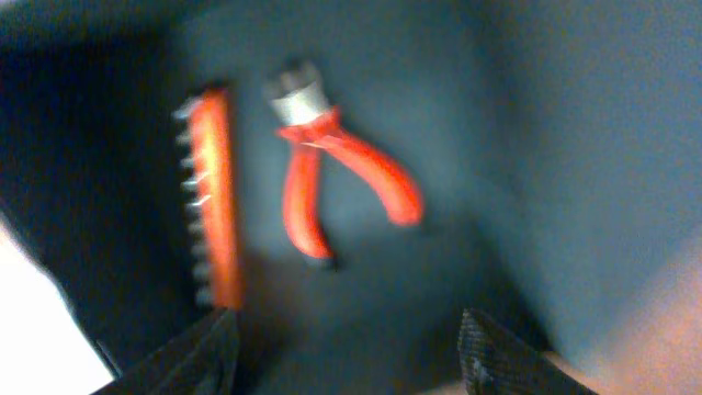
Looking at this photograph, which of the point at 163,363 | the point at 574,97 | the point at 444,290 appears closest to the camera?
the point at 163,363

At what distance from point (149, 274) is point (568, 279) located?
20.1 cm

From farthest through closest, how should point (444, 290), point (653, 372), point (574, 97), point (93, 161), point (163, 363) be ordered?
1. point (653, 372)
2. point (444, 290)
3. point (93, 161)
4. point (574, 97)
5. point (163, 363)

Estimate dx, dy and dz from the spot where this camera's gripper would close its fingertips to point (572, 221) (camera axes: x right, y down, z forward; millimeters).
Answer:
(93, -25, 52)

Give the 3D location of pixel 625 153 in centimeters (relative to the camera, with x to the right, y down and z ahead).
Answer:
(12.0, -1.9, 15.3)

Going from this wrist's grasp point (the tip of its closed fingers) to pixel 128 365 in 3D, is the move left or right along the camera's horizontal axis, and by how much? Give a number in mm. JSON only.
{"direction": "left", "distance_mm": 95}

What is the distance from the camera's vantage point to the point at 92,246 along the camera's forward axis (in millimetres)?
157

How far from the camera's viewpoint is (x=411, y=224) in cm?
21.4

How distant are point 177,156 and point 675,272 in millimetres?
319

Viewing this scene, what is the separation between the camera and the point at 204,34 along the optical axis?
7.11 inches

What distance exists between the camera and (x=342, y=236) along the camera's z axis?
21.5 centimetres

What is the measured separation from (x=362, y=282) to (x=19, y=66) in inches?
7.83

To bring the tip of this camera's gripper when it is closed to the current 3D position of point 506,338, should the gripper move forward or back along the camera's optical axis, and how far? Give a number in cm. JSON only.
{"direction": "back", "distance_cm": 2.0}

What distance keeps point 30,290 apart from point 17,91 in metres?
0.143

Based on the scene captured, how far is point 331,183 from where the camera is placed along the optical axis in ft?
0.673

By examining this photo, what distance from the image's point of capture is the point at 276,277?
221 millimetres

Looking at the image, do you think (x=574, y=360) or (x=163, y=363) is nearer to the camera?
(x=163, y=363)

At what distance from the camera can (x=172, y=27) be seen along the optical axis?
7.04 inches

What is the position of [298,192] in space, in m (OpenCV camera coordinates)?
(-0.028, -0.002, 0.202)

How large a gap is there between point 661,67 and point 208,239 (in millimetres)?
230

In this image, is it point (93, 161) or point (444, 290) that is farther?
point (444, 290)

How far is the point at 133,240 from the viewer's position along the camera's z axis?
185mm

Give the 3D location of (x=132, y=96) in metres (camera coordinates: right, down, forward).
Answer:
(-0.114, -0.053, 0.187)

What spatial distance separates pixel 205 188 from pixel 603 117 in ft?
0.612

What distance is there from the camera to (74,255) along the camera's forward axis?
0.479 feet

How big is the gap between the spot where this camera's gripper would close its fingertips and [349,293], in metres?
0.134

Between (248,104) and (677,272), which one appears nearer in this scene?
(248,104)
